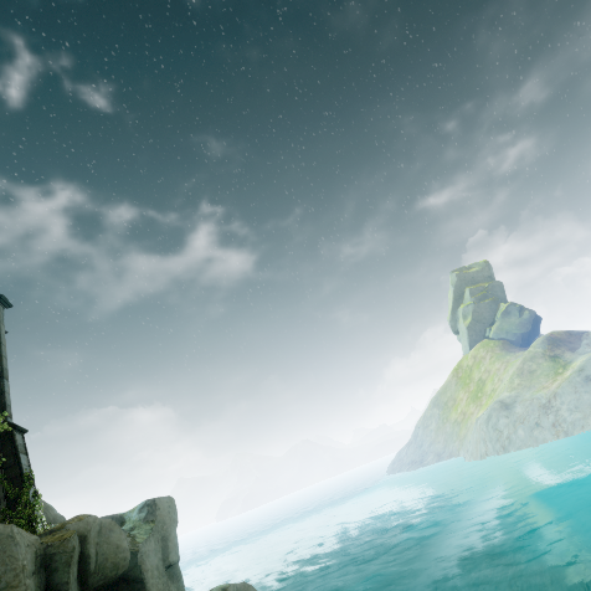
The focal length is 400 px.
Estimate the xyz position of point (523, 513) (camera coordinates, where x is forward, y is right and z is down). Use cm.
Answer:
(2525, 1511, 1454)

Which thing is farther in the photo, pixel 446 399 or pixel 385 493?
pixel 446 399

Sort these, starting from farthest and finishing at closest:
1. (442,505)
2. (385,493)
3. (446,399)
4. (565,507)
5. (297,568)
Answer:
(446,399) → (385,493) → (297,568) → (442,505) → (565,507)

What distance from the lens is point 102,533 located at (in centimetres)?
1325

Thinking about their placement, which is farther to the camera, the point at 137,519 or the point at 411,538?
the point at 411,538

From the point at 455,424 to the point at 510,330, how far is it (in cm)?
1544

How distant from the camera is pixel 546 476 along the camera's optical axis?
84.7 ft

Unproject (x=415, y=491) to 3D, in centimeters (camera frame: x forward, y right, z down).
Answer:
(4564, 1431, 2348)

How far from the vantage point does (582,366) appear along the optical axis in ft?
98.4

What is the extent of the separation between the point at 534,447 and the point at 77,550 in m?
29.9

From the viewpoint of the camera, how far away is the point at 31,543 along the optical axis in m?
10.3

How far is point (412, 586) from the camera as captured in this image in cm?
2579

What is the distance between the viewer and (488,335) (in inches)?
2266

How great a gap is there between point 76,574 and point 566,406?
31.6 meters

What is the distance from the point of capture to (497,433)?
32.6 metres

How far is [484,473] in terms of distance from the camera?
32054mm

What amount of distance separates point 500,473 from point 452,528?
20.5 feet

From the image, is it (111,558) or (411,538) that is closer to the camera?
(111,558)

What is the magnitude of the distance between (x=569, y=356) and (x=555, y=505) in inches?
665

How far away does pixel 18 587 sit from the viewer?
905 centimetres

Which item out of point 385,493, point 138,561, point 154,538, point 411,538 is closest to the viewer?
point 138,561

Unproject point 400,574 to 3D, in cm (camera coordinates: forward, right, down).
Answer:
(2738, 763, 2031)

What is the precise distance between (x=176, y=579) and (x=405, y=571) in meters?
18.7
